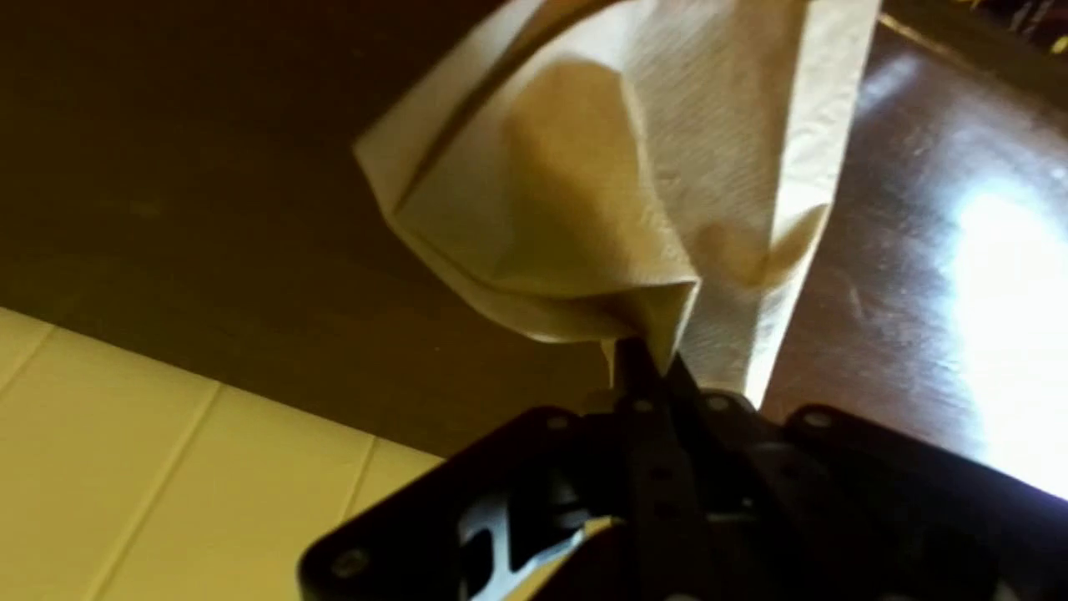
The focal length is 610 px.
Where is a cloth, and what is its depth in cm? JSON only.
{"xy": [602, 161], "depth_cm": 13.5}
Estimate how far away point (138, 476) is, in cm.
27.4
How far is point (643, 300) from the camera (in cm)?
15.0
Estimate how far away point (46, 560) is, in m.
0.25
